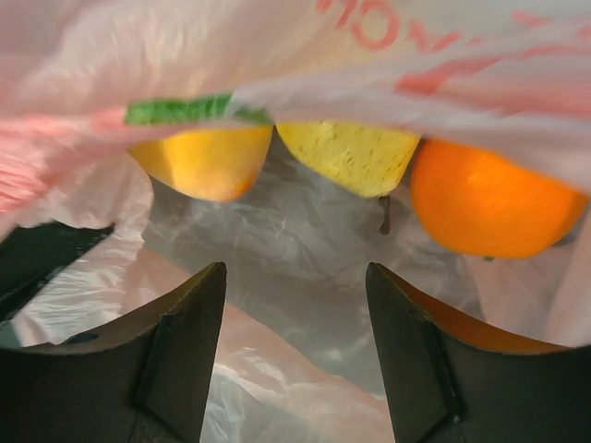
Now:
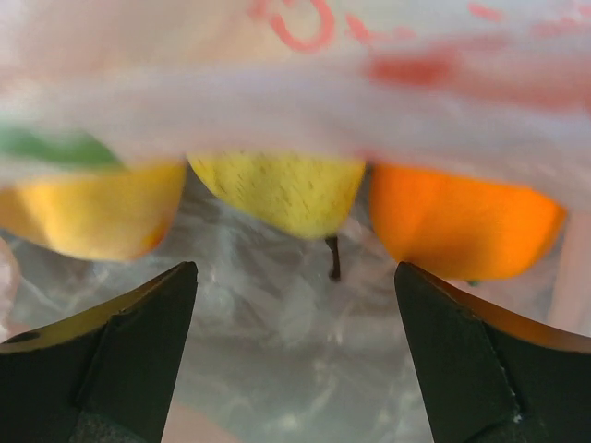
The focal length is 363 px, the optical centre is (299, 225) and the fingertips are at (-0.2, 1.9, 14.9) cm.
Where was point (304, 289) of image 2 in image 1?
[357, 242]
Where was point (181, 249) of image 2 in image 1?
[260, 199]
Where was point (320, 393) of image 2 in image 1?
[363, 335]
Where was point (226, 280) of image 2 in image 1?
[294, 228]
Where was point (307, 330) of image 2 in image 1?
[357, 279]
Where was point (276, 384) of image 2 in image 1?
[327, 321]
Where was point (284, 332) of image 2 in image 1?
[338, 278]
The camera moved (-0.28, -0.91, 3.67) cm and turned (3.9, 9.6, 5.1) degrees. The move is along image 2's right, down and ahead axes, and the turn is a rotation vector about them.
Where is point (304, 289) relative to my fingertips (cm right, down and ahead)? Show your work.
Match in image 1: (357, 242)
Lens distortion: small
With the camera's turn undone = (357, 242) rotated by (-3.9, -9.6, -5.1) degrees = (298, 264)
Disparity in y = 264 - 289 = -25 px
Pixels from centre = 264 - 225 = 39 px
Depth = (focal length * move down - pixels from centre * move ahead) / disparity = (363 * (-0.91) - 39 * 3.67) / (-25) = (-330.33 - 143.13) / (-25) = -473.46 / (-25) = 18.9 cm
Right of the camera = (x - centre x) * depth / focal length = (304 - 299) * 18.9 / 363 = 0.3 cm
Down from the camera = (y - centre y) * depth / focal length = (289 - 225) * 18.9 / 363 = 3.3 cm
From the fingertips = (right, down, depth) - fingertips = (0.3, 3.3, 18.9) - (-0.2, 1.9, 14.9) = (0.5, 1.4, 4.0) cm
Is that point where the fingertips would close? no
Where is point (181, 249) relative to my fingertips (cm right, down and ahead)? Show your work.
Match in image 1: (260, 199)
Lens distortion: small
With the camera's turn undone = (260, 199) rotated by (-3.9, -9.6, -5.1) degrees = (196, 230)
Disparity in y = 230 - 249 = -19 px
Pixels from centre = 230 - 225 = 5 px
Depth = (focal length * move down - pixels from centre * move ahead) / disparity = (363 * (-0.91) - 5 * 3.67) / (-19) = (-330.33 - 18.35) / (-19) = -348.68 / (-19) = 18.4 cm
Right of the camera = (x - centre x) * depth / focal length = (181 - 299) * 18.4 / 363 = -6.0 cm
Down from the camera = (y - centre y) * depth / focal length = (249 - 225) * 18.4 / 363 = 1.2 cm
From the fingertips = (right, down, depth) - fingertips = (-6.0, 1.2, 18.4) - (-0.2, 1.9, 14.9) = (-5.8, -0.7, 3.5) cm
Is that point where the fingertips would close? no
